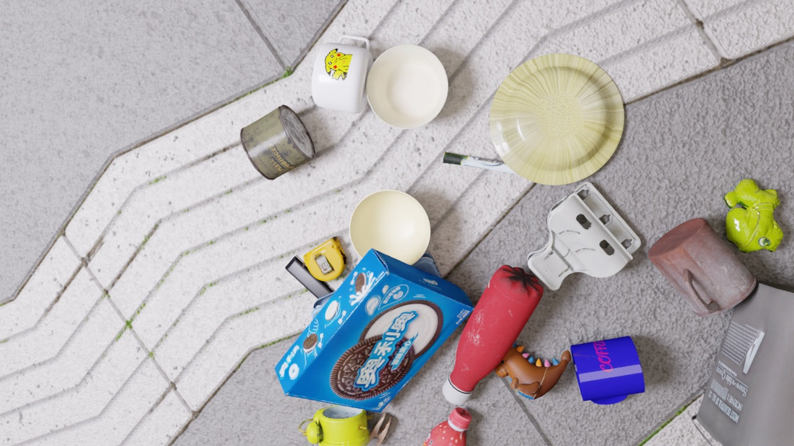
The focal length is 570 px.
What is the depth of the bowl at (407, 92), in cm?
81.6
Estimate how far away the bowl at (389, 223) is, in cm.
84.6
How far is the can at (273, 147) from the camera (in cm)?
85.0
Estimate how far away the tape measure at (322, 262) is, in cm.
89.8
